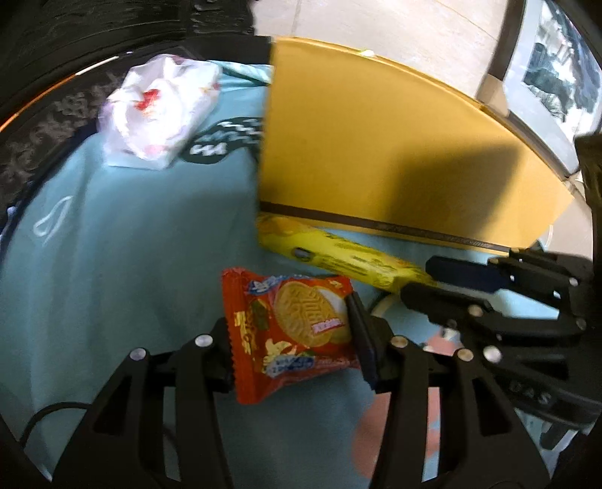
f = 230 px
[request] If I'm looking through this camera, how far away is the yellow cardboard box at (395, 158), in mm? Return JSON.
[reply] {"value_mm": 118}
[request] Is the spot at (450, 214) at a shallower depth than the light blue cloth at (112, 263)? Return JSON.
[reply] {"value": false}
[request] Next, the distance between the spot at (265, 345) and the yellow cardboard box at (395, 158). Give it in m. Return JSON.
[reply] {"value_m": 0.116}
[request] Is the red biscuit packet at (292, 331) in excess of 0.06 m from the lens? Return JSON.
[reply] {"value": true}
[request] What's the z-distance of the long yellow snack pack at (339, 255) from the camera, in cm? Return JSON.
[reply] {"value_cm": 13.3}
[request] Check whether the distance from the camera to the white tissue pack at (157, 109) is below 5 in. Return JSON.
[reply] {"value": false}
